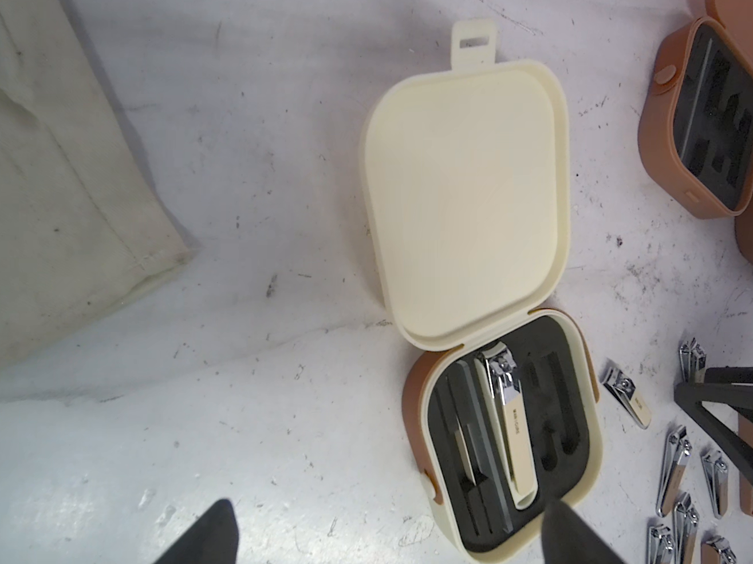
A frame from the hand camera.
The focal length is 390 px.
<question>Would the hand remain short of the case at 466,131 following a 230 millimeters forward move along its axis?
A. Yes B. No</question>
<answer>B</answer>
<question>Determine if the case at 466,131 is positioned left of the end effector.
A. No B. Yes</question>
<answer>A</answer>
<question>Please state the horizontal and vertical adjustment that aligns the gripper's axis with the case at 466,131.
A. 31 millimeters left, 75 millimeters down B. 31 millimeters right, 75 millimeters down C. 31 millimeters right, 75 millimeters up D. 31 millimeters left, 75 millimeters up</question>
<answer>C</answer>
